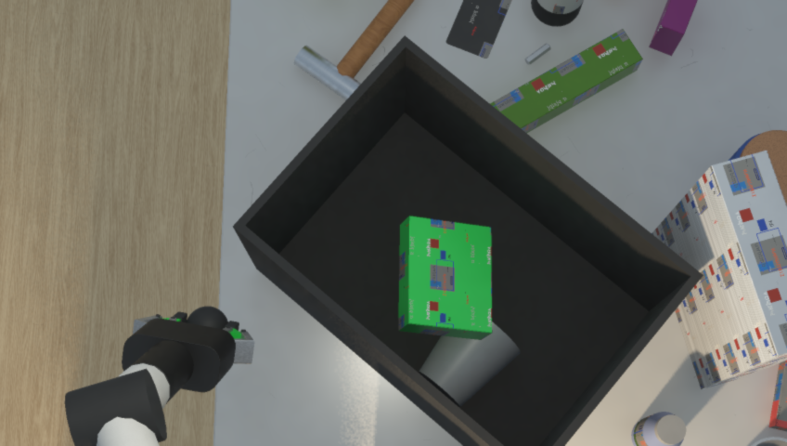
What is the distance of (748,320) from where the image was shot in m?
1.217

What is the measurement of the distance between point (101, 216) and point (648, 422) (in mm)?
1085

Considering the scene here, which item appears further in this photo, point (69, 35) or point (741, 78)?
point (69, 35)

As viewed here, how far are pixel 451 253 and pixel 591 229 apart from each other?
0.150 meters

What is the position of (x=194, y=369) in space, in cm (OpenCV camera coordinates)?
(-17.8, 13.1, 116.8)

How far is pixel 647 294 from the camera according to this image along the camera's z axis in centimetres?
142.1

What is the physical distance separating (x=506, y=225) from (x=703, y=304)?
0.254 metres

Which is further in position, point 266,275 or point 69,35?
point 69,35

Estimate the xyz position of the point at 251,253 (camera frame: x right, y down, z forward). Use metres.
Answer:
(-0.148, 0.032, 1.364)

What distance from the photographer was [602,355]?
57.59 inches

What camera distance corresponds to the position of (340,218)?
1.499 meters

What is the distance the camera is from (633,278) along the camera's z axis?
55.48 inches

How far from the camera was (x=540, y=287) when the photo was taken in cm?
148.0

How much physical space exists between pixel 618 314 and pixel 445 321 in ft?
0.781

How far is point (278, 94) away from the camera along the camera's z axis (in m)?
1.536

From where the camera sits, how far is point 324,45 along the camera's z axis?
5.083 feet

